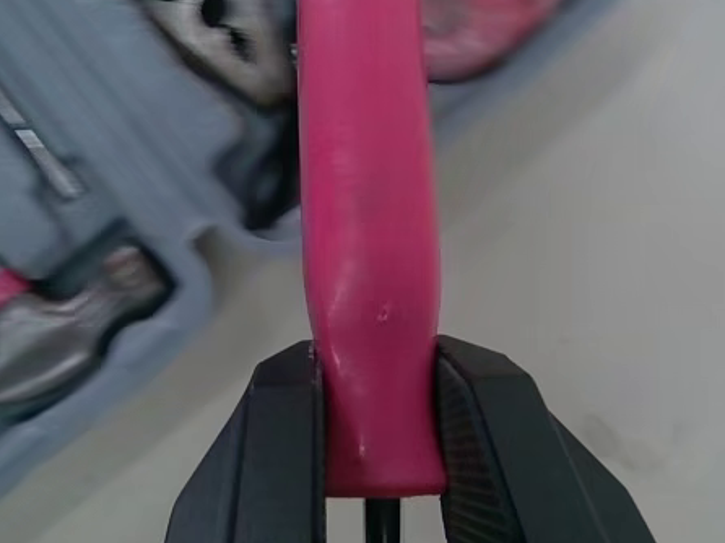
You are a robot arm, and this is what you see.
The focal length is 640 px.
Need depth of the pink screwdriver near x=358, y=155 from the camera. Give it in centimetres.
9.5 centimeters.
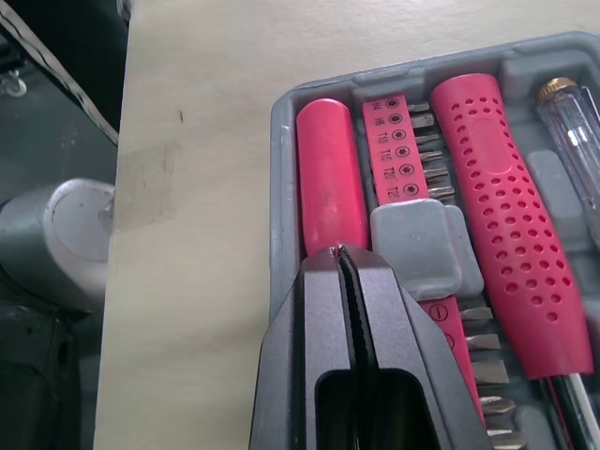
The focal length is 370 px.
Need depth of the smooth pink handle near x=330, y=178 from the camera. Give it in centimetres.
11.6 centimeters.
